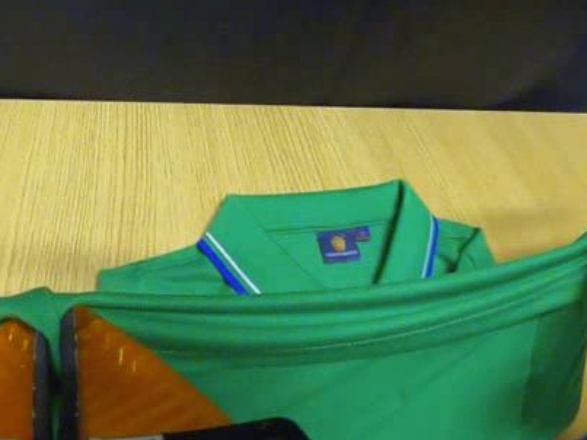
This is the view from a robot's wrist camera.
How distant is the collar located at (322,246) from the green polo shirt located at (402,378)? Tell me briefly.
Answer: Roughly 10.8 centimetres.
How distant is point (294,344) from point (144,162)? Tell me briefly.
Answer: Roughly 17.2 centimetres.
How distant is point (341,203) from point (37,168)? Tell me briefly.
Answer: Roughly 20.9 centimetres.
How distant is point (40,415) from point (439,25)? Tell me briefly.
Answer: Roughly 40.4 centimetres.
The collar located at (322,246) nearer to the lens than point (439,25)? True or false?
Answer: True
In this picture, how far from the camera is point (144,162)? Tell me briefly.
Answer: Approximately 30.3 centimetres.
